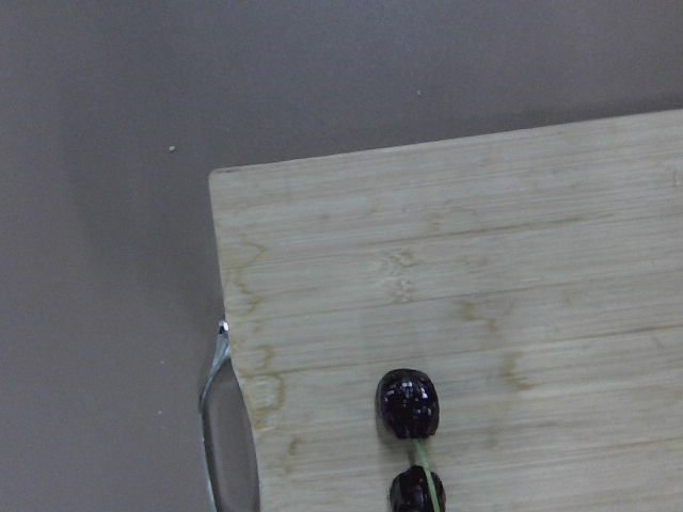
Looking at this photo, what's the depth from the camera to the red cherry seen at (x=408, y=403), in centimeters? Approximately 19 cm.
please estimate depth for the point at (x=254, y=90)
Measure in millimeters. Approximately 218 mm.
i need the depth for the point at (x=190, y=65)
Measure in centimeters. Approximately 22 cm.
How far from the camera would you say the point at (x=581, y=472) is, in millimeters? Approximately 200 mm.
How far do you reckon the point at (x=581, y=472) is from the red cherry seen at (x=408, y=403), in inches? Approximately 3 in.
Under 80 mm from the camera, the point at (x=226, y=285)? No.
